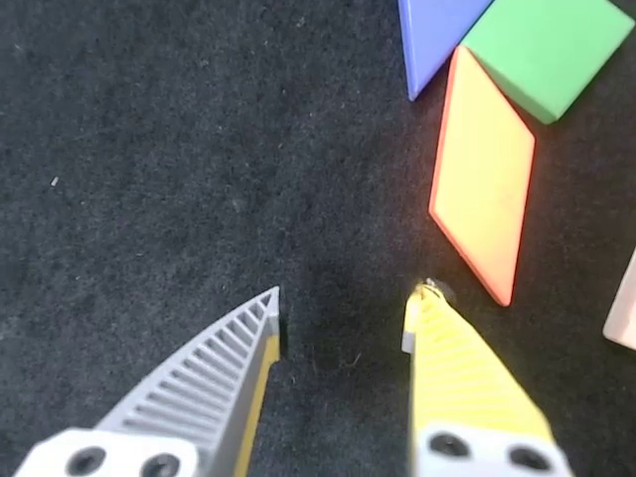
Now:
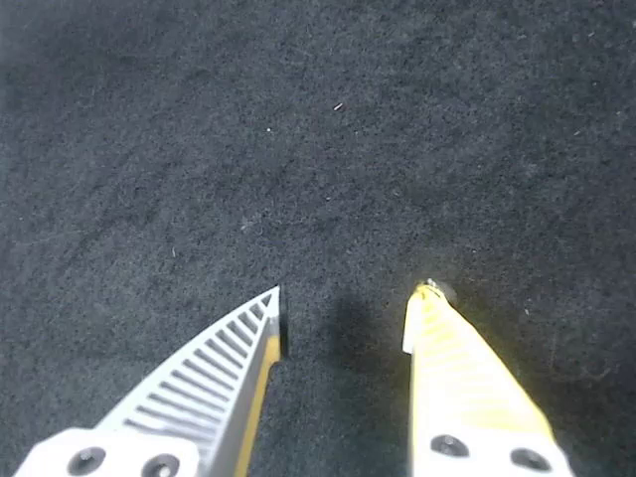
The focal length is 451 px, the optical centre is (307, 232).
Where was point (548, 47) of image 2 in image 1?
[232, 66]
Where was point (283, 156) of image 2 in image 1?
[20, 249]
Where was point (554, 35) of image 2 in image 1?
[234, 52]
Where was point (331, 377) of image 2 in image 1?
hidden
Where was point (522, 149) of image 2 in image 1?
[238, 176]
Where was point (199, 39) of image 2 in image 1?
out of view
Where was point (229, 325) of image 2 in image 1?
on the gripper
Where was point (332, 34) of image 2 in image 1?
[24, 107]
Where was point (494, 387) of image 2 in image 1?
on the gripper
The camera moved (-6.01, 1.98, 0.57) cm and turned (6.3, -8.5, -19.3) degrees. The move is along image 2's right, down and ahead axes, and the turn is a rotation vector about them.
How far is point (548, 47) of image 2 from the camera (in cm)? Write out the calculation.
In image 1: (232, 66)
Lens distortion: small
Without the rotation = (232, 66) rotated by (-6.3, 8.5, 19.3) degrees = (348, 116)
Parallax in x = 348 - 548 = -200 px
Pixels from centre = 348 - 307 = 41 px
Depth = (focal length · move right - pixels from centre · move ahead) / parallax = (451 · (-6.01) - 41 · 0.57) / (-200) = (-2710.51 - 23.37) / (-200) = -2733.88 / (-200) = 13.7 cm
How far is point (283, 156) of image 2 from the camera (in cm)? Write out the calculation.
In image 1: (20, 249)
Lens distortion: small
Without the rotation = (20, 249) rotated by (-6.3, 8.5, 19.3) degrees = (107, 217)
Parallax in x = 107 - 283 = -176 px
Pixels from centre = 107 - 307 = -200 px
Depth = (focal length · move right - pixels from centre · move ahead) / parallax = (451 · (-6.01) - (-200) · 0.57) / (-176) = (-2710.51 - (-114)) / (-176) = -2596.51 / (-176) = 14.8 cm
